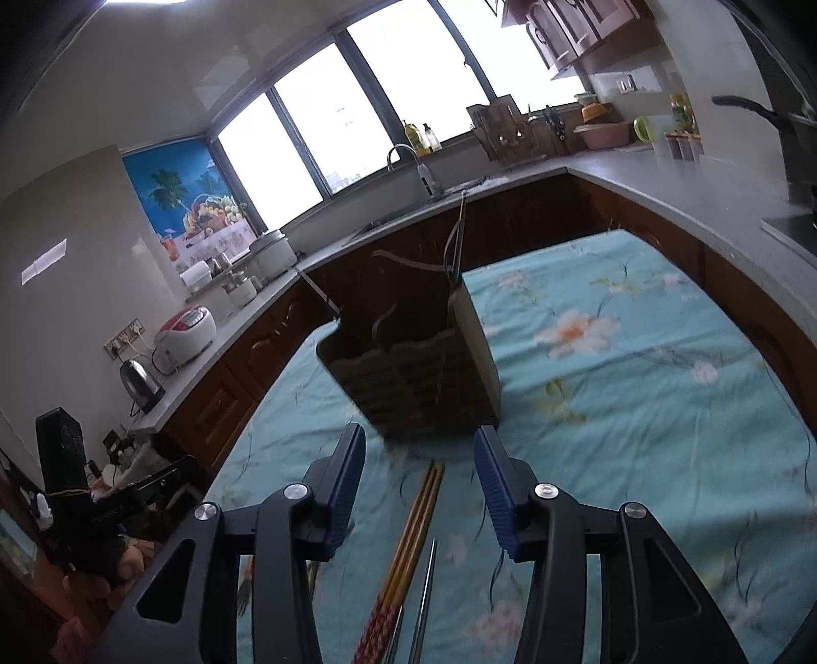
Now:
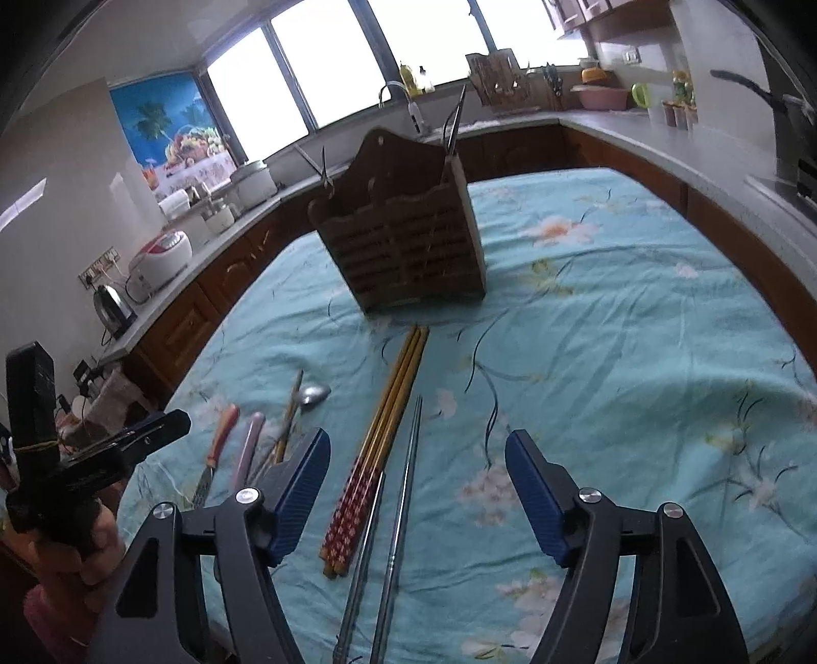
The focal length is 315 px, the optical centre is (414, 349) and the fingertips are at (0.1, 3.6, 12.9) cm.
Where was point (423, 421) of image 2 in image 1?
[437, 564]
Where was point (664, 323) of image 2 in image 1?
[676, 449]
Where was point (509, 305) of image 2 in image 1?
[522, 439]
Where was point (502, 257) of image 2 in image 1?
[517, 373]
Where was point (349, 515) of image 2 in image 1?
[373, 641]
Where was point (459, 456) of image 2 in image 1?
[467, 599]
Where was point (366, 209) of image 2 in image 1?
[373, 355]
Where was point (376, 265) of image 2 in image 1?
[389, 402]
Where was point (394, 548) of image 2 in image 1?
out of view
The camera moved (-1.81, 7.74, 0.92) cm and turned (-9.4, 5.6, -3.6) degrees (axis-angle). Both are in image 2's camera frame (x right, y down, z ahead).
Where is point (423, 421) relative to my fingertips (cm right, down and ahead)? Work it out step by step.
Same point in image 1: (437, 564)
Lens distortion: too large to triangulate
Estimated depth ≈ 20.6 cm
Right of the camera = (x − centre x) × depth ÷ focal length = (423 − 414) × 20.6 ÷ 315 = 0.6 cm
Down from the camera = (y − centre y) × depth ÷ focal length = (421 − 349) × 20.6 ÷ 315 = 4.7 cm
Offset = (right, down, depth) − fingertips = (0.6, 4.7, 20.6) − (0.1, 3.6, 12.9) = (0.5, 1.1, 7.7) cm
Between the fingers? no
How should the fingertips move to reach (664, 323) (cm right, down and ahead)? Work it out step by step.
Same point in image 1: (676, 449)
Lens distortion: too large to triangulate
Estimated depth ≈ 18.4 cm
Right of the camera ≈ 19.2 cm
Down from the camera ≈ -2.0 cm
Offset = (right, down, depth) − fingertips = (19.2, -2.0, 18.4) − (0.1, 3.6, 12.9) = (19.1, -5.6, 5.5) cm
Between the fingers? no
